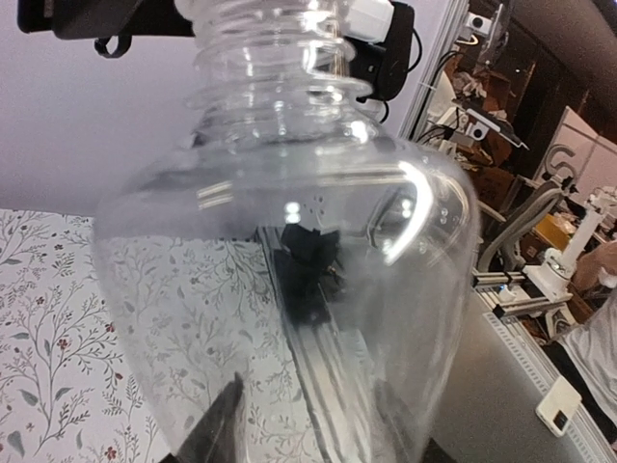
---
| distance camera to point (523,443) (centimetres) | 37.0 |
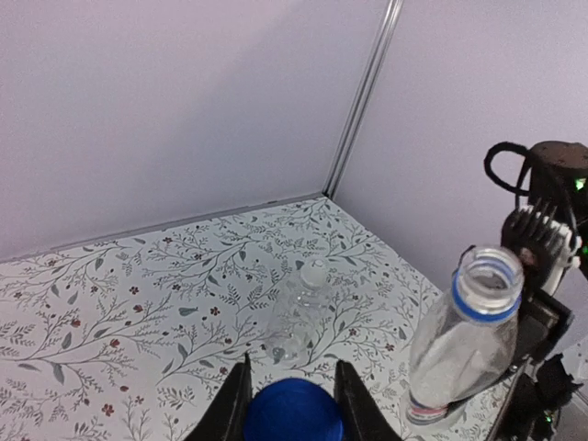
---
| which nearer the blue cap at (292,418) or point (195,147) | blue cap at (292,418) |
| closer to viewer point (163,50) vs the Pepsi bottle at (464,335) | Pepsi bottle at (464,335) |
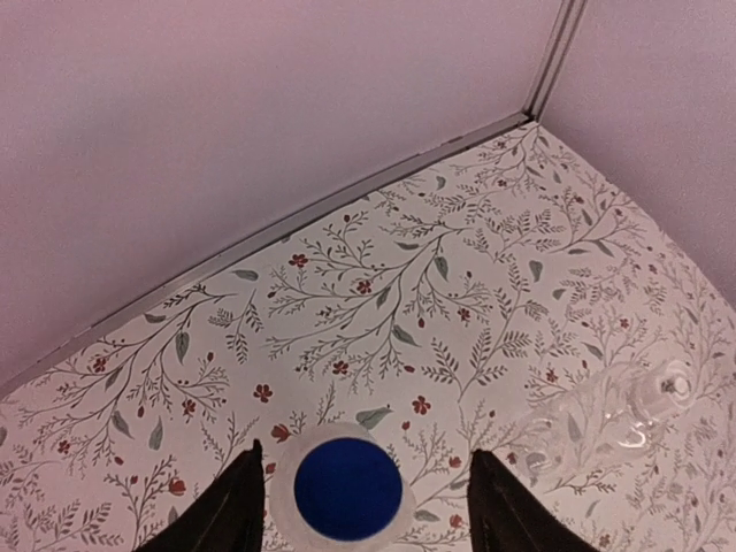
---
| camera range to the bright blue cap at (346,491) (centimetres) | 9.5 |
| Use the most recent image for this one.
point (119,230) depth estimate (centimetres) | 30.6 |
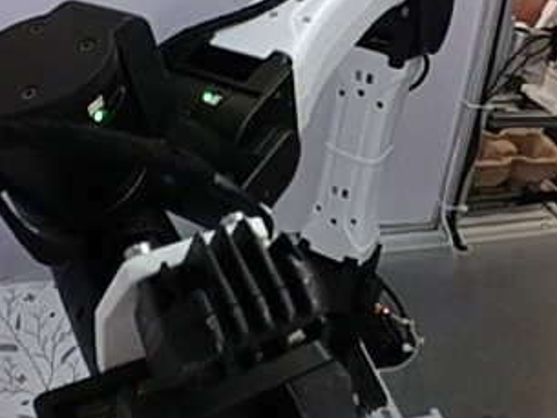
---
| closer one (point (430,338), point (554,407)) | point (554,407) |
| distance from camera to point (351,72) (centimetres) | 48.8 |
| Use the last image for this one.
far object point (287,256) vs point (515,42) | point (515,42) |
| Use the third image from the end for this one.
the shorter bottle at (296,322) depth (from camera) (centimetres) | 50.7 |
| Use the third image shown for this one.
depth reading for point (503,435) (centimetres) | 32.6 |
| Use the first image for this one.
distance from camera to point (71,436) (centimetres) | 24.3 |
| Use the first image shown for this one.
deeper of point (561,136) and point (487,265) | point (561,136) |
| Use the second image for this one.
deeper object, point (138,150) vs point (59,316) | point (138,150) |
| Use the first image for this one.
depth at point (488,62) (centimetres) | 59.7 |
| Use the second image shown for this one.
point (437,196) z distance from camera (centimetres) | 72.6 |
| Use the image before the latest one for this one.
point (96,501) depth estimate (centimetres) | 25.3 |
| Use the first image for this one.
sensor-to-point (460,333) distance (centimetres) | 57.5 |
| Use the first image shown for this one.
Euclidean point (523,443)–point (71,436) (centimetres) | 62.9 |
